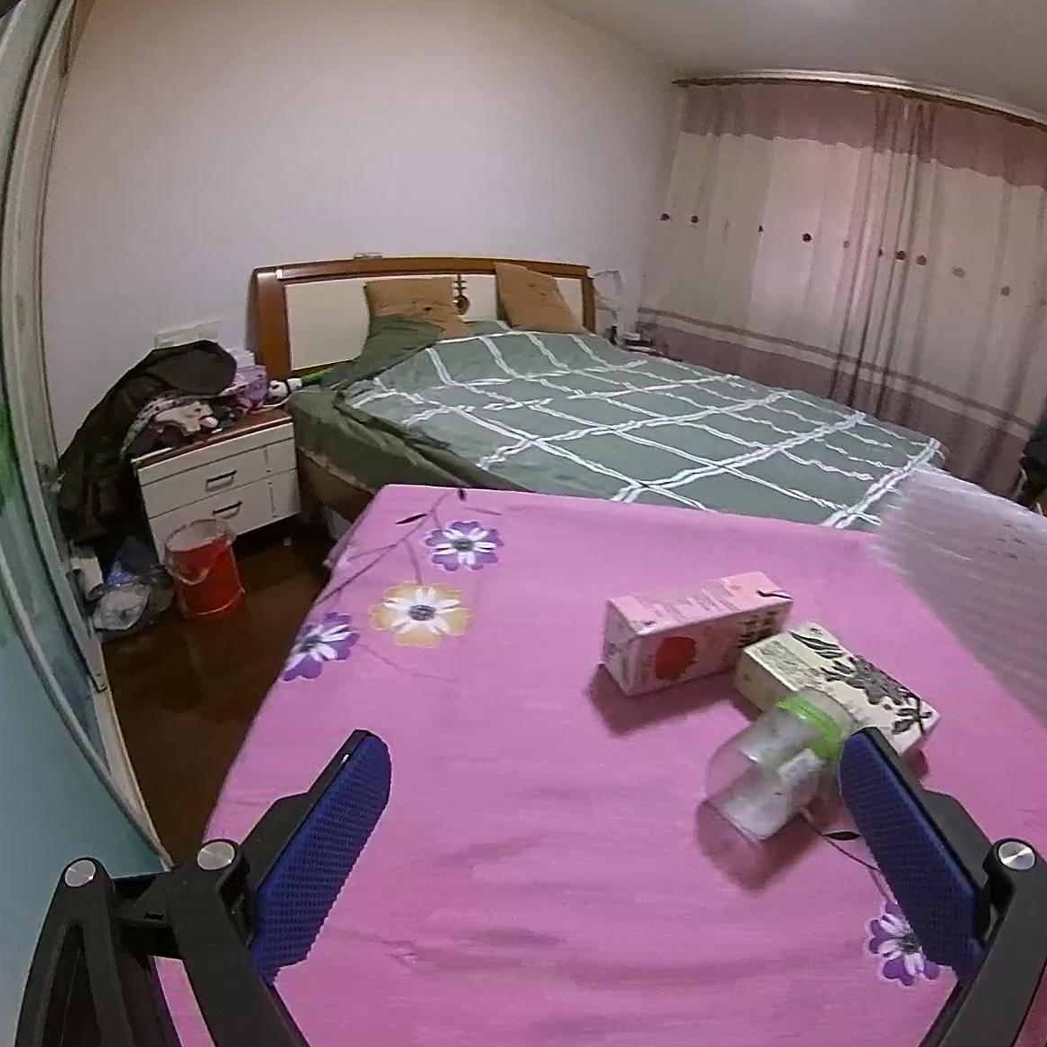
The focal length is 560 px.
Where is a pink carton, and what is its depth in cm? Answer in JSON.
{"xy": [685, 628], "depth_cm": 31.5}
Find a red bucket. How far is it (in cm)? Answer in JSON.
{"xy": [202, 569], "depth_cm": 130.7}
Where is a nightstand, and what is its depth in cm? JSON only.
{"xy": [216, 479], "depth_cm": 142.1}
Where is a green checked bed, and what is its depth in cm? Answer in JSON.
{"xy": [613, 416], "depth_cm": 154.9}
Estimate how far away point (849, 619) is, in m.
0.42
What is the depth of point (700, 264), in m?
2.97
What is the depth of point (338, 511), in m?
1.59
